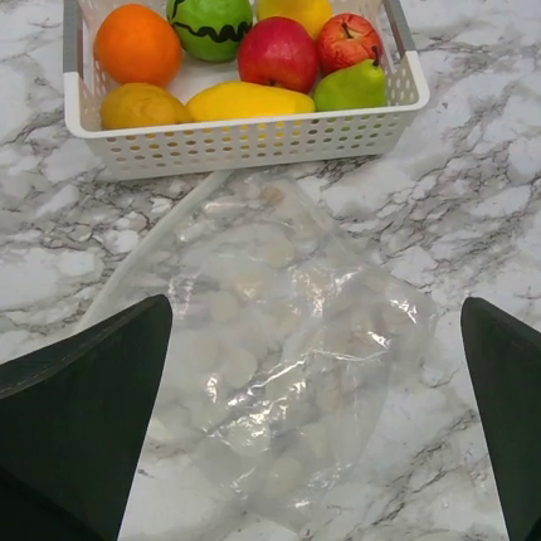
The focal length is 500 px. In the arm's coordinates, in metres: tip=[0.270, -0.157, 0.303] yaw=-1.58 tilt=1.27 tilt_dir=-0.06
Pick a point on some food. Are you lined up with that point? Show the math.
Food: pixel (136, 47)
Where the gripper would land if lowered straight down: (277, 396)
Gap right in the picture ≈ -0.139 m
Gap up in the picture ≈ 0.281 m
Picture right, in the arm's axes = (cos(yaw), sin(yaw)) = (cos(-1.58), sin(-1.58)) = (-0.009, -1.000)
Picture up, in the arm's axes = (-sin(yaw), cos(yaw)) = (1.000, -0.009)
Move = gap right × picture right + gap up × picture up = -0.139 × (-0.009, -1.000) + 0.281 × (1.000, -0.009) = (0.282, 0.136) m
New position = tip + move = (0.270, -0.157) + (0.282, 0.136) = (0.552, -0.021) m
Length of the move = √(0.282² + 0.136²) = 0.313 m
Lined up (within 0.02 m)? 0.313 ≥ 0.02, so no
